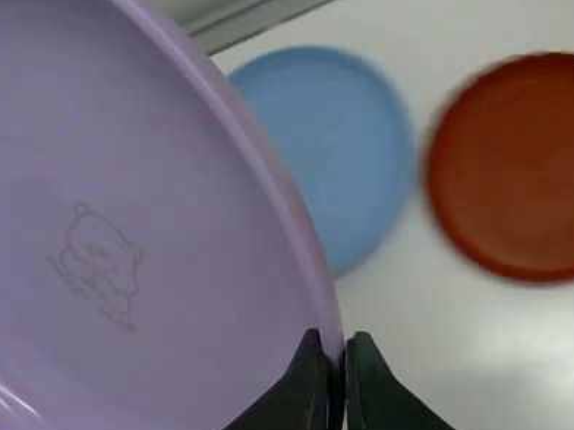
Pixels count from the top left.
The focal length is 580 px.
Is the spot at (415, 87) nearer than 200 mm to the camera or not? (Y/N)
N

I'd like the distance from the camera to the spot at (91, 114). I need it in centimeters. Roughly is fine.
16 cm

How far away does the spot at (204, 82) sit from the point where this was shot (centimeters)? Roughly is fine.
12 cm

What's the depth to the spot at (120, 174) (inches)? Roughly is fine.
6 in

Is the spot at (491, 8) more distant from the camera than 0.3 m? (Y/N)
Y

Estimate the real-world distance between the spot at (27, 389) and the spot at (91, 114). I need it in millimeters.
116 mm

